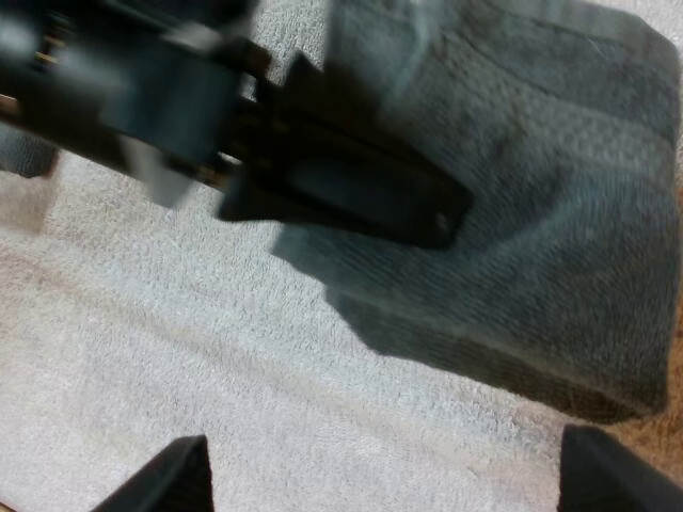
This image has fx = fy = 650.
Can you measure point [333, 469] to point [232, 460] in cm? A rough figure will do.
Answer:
7 cm.
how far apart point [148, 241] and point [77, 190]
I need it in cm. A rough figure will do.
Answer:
7 cm.
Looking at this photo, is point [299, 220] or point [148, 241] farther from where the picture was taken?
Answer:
Point [148, 241].
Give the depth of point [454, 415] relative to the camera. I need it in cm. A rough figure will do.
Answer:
34 cm.
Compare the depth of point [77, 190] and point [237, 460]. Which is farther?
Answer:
Point [77, 190].
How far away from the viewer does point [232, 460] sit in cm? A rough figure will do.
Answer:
39 cm.
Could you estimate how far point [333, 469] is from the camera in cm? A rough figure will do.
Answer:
37 cm.
